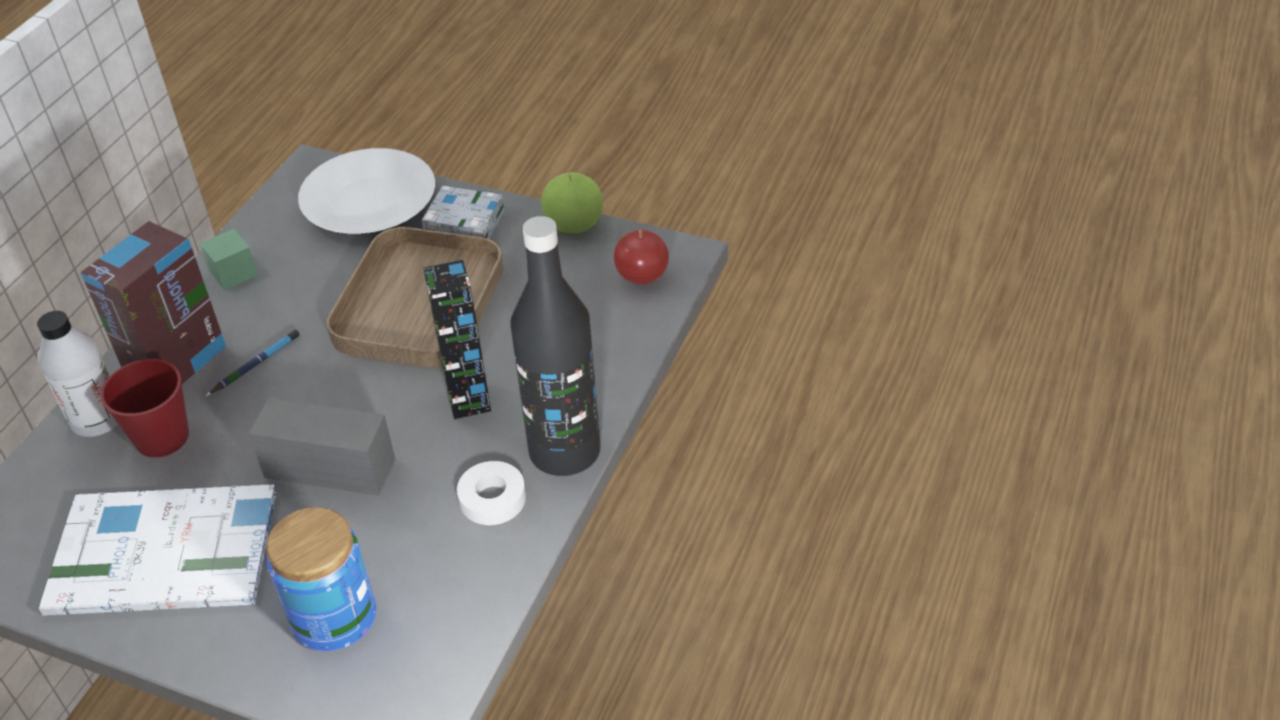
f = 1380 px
How much distance lies between the cube @ x=229, y=259 and the jar @ x=320, y=578, point to point?

About 0.56 m.

If you stretched a string from the surface at x=1005, y=128 straight to the box @ x=155, y=301, how long would it be?

About 2.03 m.

Please determine whether the cube @ x=229, y=259 is closer to the camera than the jar @ x=320, y=578.

No.

